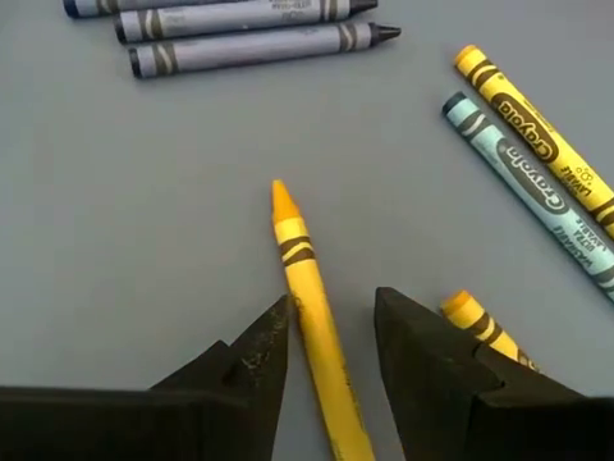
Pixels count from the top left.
### Based on this photo, what's the distance between the spot at pixel 447,158 and the light blue crayon at 548,192 in cm?
The actual distance between the spot at pixel 447,158 and the light blue crayon at 548,192 is close to 3.1 cm.

### The spot at pixel 333,264 is how far from the spot at pixel 19,62 in cm?
A string stretched from the spot at pixel 19,62 to the spot at pixel 333,264 would measure 11.1 cm.

### The light blue crayon at 548,192 is how far from the camera in cm?
Measured from the camera, the light blue crayon at 548,192 is 12.9 cm away.

### Can you tell me whether the spot at pixel 170,424 or the spot at pixel 516,319 is closer to the camera?
Of the spot at pixel 170,424 and the spot at pixel 516,319, nearest the camera position is the spot at pixel 170,424.

### Is the camera more than 5 cm away from the spot at pixel 19,62? Yes or no?
Yes.

### Quick one: depth of the spot at pixel 407,182 in cm?
The distance from the camera to the spot at pixel 407,182 is 12.9 cm.

### I need the actual distance from the spot at pixel 348,278 to the spot at pixel 516,319, not the on-screen one. Give it in cm.
The spot at pixel 348,278 and the spot at pixel 516,319 are 4.9 cm apart.

### Tell me how far it is between the spot at pixel 170,424 and the spot at pixel 407,182. Give it in cm.
The Euclidean distance from the spot at pixel 170,424 to the spot at pixel 407,182 measures 10.8 cm.

